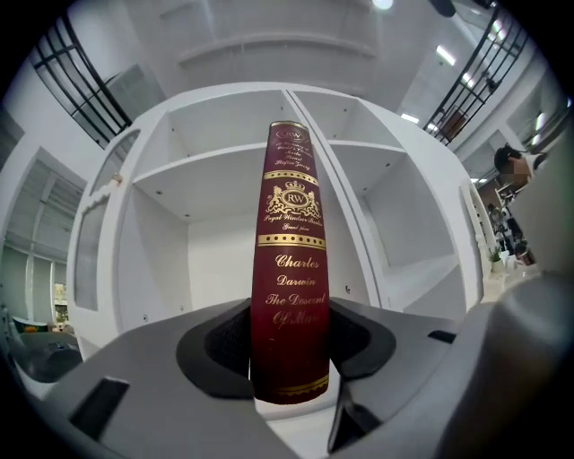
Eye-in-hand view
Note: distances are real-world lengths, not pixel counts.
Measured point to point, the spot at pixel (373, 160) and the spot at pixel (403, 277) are 404 mm apart.
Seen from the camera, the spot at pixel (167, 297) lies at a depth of 241 mm.
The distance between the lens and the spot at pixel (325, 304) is 89 mm.
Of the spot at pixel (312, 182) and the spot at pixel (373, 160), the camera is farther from the spot at pixel (373, 160).
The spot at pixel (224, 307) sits 84 mm from the camera.
